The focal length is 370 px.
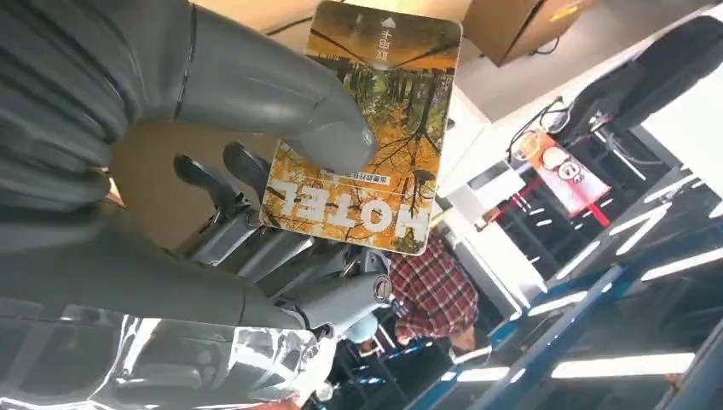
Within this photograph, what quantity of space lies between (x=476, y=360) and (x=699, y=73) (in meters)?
1.75

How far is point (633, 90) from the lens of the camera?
775mm

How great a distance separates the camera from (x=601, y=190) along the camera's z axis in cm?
66.9

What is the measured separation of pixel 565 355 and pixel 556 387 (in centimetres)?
54.6

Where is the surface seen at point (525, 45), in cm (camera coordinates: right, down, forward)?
(30.7, -30.5, 68.9)

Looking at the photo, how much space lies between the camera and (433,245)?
2.33m

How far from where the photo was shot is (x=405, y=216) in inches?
4.76

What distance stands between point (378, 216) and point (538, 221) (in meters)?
5.97

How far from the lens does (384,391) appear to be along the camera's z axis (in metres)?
5.39

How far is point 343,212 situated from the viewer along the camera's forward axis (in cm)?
12.2

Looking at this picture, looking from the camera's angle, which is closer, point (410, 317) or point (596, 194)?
point (596, 194)

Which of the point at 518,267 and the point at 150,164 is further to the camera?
the point at 518,267

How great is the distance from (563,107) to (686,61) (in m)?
0.34

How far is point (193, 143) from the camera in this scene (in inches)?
16.26

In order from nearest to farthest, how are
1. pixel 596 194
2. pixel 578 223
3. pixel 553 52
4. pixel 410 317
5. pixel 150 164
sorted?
pixel 150 164
pixel 596 194
pixel 553 52
pixel 410 317
pixel 578 223

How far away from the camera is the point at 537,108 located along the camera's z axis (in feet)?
1.98

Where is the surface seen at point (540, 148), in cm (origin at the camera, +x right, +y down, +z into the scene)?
(33.5, -11.2, 68.9)

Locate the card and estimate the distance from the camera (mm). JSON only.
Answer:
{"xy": [407, 120], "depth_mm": 122}
